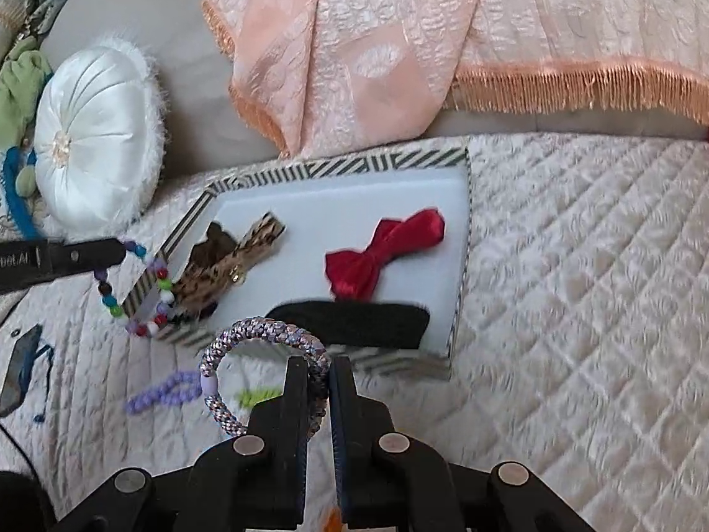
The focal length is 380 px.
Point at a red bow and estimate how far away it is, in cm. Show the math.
Position in the image: (352, 272)
Edges: (331, 287), (442, 218)
Apparent span = sqrt((442 - 331)^2 + (287 - 218)^2) = 131 px
True span: about 10.5 cm
Distance = focal length * true span / apparent span = 380 * 10.5 / 131 = 30.5 cm
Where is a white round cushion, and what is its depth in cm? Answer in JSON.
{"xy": [100, 132], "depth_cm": 53.1}
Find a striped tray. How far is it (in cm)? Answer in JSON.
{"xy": [328, 205], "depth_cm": 41.3}
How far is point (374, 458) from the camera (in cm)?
7.6
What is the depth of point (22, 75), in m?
0.66
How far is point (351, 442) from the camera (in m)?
0.08
